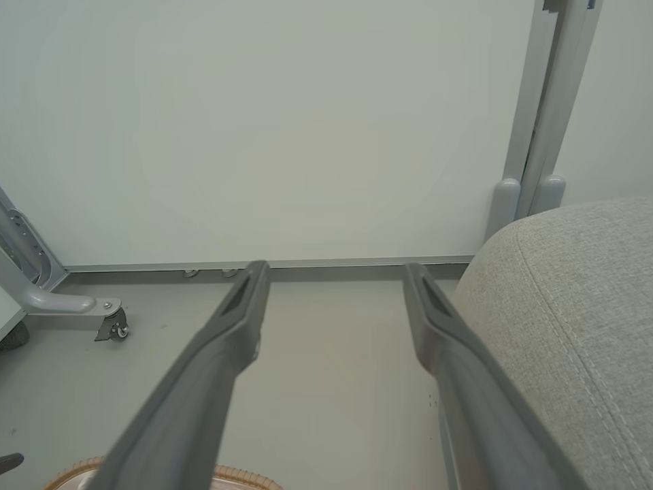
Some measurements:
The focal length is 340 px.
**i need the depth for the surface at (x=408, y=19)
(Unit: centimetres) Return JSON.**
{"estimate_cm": 42.0}

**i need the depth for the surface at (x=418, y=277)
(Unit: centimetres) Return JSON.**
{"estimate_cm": 10.0}

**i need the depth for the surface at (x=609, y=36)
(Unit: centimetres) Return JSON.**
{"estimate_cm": 40.9}

